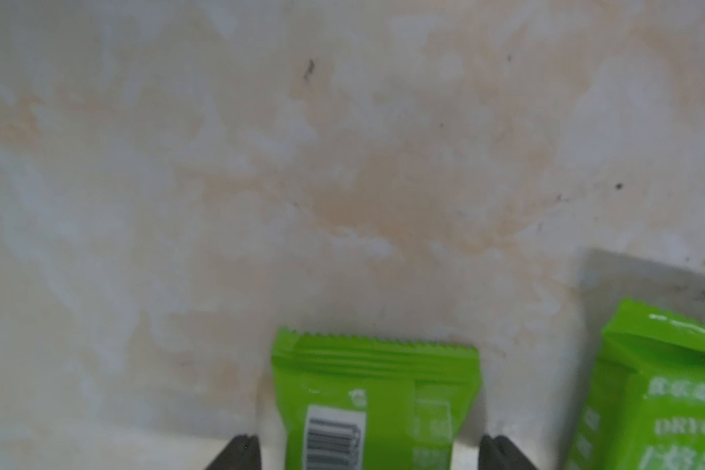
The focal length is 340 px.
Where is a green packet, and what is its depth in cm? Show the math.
Pixel: (372, 400)
Opposite edges: (288, 434), (455, 434)
Span in pixels = 455 - 288 = 167 px
Physical span: about 4.1 cm
Distance from the camera = focal length * physical span / span in pixels = 340 * 4.1 / 167 = 8.3 cm
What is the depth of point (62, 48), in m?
0.081
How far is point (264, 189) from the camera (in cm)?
8.6
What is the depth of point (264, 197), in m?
0.086
